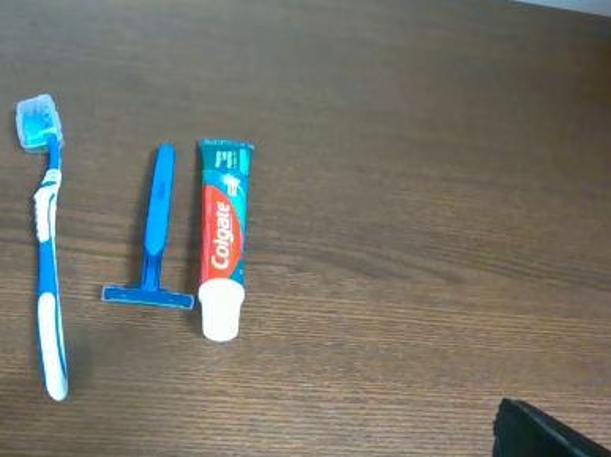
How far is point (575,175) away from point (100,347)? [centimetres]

It comes to 37.6 centimetres.

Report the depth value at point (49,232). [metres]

It's roughly 0.244 metres from the lens.

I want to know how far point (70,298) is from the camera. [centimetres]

The depth is 23.2 centimetres.

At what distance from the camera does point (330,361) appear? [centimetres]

I'd estimate 25.4 centimetres.

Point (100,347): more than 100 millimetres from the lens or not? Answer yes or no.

Yes.

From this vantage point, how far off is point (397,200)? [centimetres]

35.0 centimetres or so.

